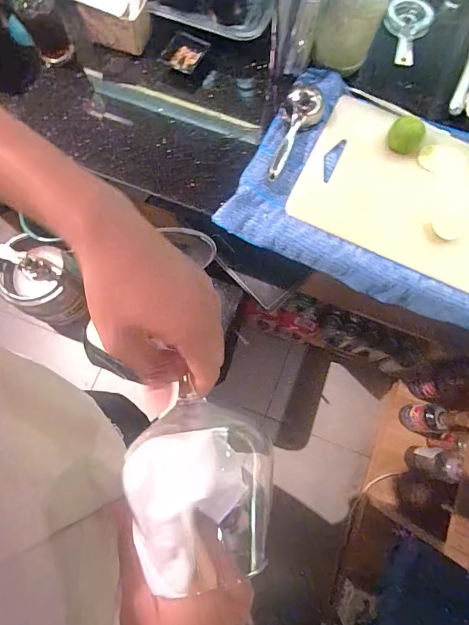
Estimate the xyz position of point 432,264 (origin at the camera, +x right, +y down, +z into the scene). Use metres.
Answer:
(0.340, -0.082, 0.661)

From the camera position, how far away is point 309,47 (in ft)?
2.111

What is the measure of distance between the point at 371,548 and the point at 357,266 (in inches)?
38.31

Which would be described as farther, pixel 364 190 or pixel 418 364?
pixel 418 364

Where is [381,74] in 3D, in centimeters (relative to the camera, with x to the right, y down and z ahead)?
(26.3, -42.6, 68.7)

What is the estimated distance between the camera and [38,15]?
0.646 m

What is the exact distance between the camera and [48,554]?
27.0 cm

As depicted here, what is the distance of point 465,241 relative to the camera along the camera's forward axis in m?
0.624

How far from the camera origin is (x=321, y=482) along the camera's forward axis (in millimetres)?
1313

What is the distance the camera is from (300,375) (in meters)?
1.289

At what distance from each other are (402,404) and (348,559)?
50.6 cm

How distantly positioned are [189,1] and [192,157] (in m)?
0.425

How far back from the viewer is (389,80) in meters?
0.682

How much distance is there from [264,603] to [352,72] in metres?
1.502

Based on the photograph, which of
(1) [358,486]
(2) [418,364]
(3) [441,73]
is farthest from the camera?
(1) [358,486]

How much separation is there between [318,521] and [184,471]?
1.254 m

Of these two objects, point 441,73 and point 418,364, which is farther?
point 418,364

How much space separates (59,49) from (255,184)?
0.443 metres

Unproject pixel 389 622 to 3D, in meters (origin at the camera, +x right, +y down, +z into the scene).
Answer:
(0.408, 0.817, 1.012)

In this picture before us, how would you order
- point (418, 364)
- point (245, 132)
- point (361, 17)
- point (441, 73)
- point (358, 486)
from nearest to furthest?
point (361, 17), point (441, 73), point (245, 132), point (418, 364), point (358, 486)

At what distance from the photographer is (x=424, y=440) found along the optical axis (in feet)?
3.833

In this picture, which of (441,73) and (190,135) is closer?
(441,73)

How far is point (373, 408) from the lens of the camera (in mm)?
1316
